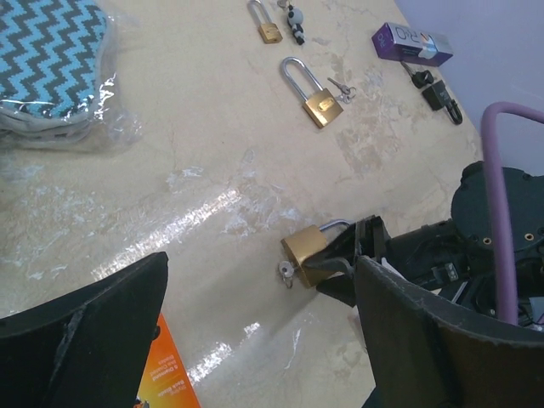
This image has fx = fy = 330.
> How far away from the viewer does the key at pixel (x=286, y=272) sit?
15.6 inches
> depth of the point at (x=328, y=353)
15.5 inches
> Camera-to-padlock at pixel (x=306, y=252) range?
15.6 inches
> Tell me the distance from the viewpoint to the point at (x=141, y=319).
4.7 inches
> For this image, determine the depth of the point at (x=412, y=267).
11.3 inches
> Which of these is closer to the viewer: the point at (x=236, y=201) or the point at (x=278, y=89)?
the point at (x=236, y=201)
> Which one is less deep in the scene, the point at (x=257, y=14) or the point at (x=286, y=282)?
the point at (x=286, y=282)
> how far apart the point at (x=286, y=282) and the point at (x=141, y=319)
11.3 inches
